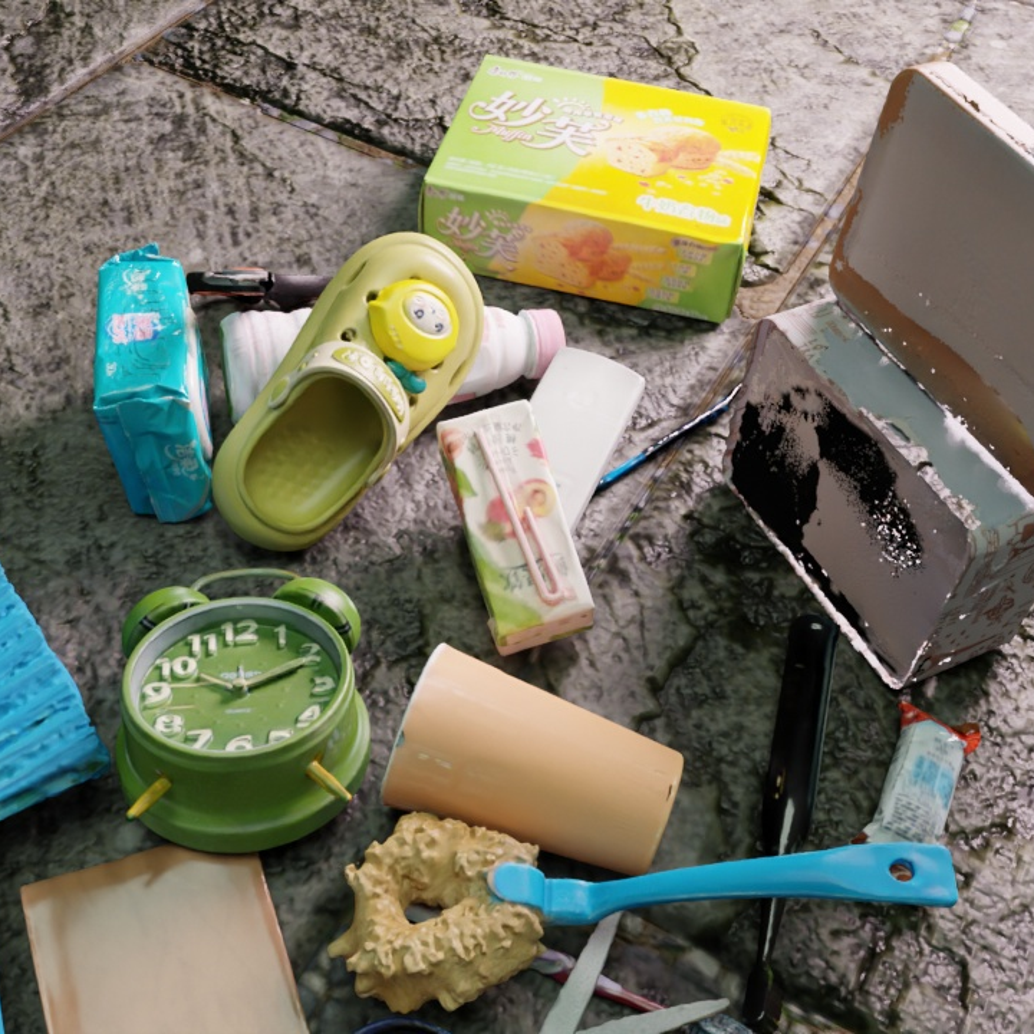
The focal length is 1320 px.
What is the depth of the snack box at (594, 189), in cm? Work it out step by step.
Edges: (430, 162), (753, 226)
Actual span across the line of sight ≈ 22.1 cm
Span in pixels = √((753 − 430)² + (226 − 162)²) = 329 px
Distance from the camera = focal length × actual span ÷ span in pixels = 1320 × 22.1 ÷ 329 = 88.7 cm
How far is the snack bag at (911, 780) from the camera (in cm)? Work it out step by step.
Edges: (913, 704), (869, 844)
Actual span across the line of sight ≈ 7.0 cm
Span in pixels = √((913 − 869)² + (844 − 704)²) = 147 px
Distance from the camera = focal length × actual span ÷ span in pixels = 1320 × 7.0 ÷ 147 = 62.9 cm
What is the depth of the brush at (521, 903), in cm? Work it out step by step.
Edges: (354, 907), (957, 903)
Actual span across the line of sight ≈ 24.4 cm
Span in pixels = √((957 − 354)² + (907 − 903)²) = 603 px
Distance from the camera = focal length × actual span ÷ span in pixels = 1320 × 24.4 ÷ 603 = 53.4 cm
